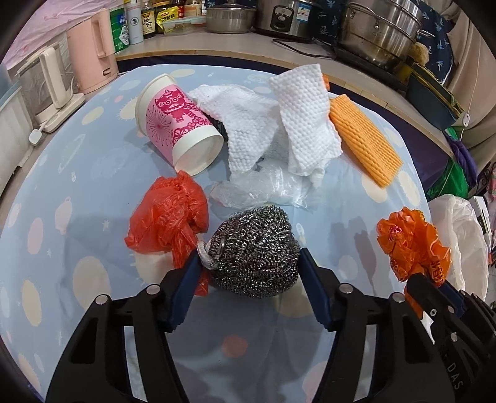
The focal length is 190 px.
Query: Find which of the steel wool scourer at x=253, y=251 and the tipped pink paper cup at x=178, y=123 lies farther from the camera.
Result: tipped pink paper cup
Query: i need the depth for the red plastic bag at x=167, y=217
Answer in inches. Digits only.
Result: 4.5
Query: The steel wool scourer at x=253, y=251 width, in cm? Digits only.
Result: 5.6
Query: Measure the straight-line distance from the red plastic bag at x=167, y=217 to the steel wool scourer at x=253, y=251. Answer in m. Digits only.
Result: 0.059
